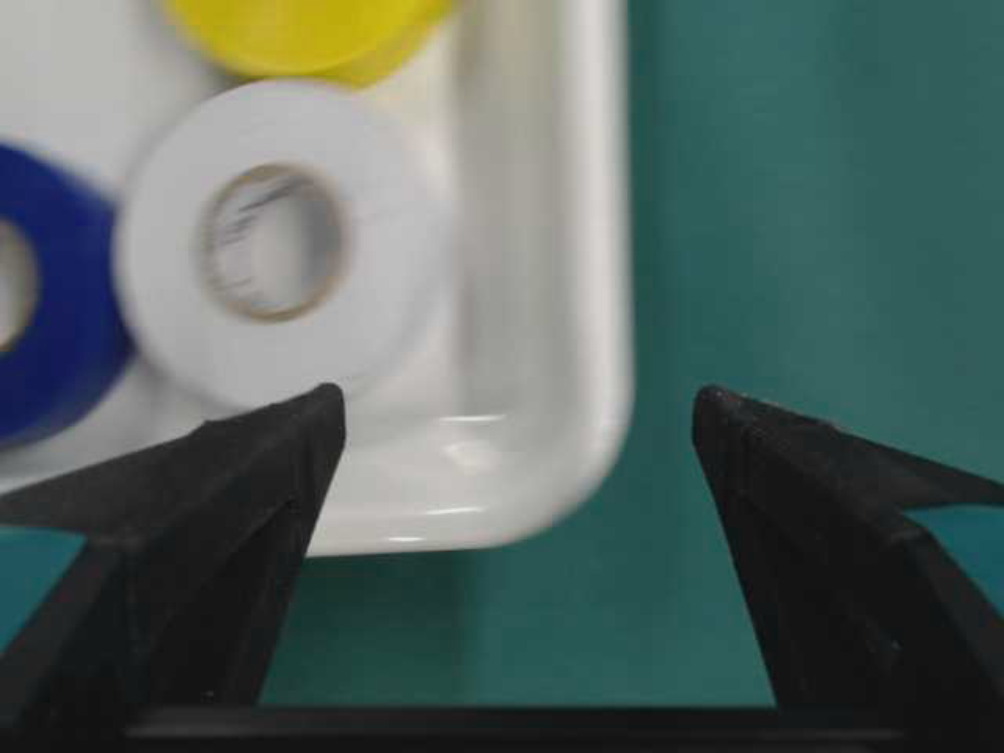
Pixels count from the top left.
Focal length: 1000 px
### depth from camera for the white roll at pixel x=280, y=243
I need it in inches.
9.6 in from the camera.

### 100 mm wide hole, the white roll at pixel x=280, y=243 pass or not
yes

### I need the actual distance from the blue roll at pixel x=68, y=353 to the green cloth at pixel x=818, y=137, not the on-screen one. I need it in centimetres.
About 18.1 cm.

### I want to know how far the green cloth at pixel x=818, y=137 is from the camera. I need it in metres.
Maybe 0.228 m.

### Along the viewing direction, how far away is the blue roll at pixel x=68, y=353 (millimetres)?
234 mm from the camera.

